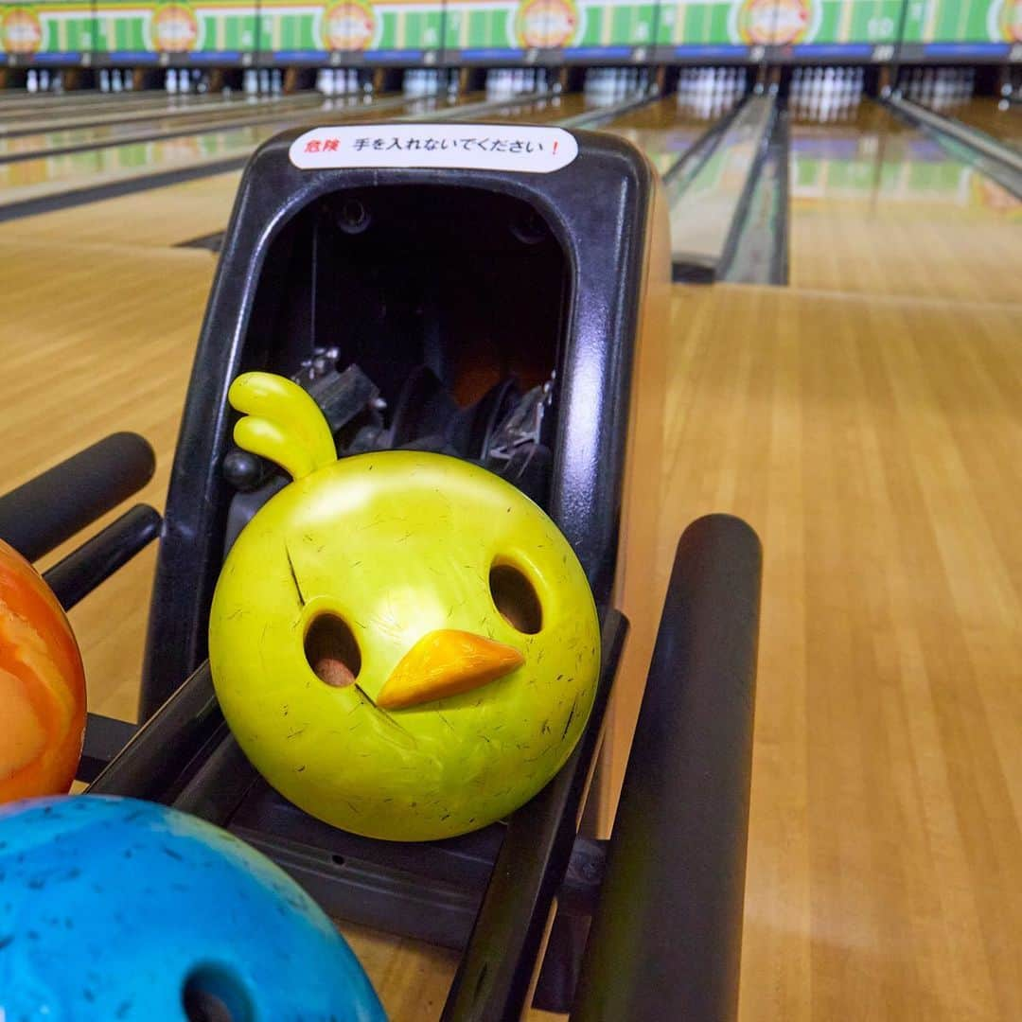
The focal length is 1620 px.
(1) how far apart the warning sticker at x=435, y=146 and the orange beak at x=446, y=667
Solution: 20.1 in
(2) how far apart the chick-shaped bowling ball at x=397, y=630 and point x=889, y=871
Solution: 25.8 in
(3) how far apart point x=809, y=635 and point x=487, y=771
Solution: 35.7 in
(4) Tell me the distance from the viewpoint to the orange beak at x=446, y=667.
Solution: 33.6 in
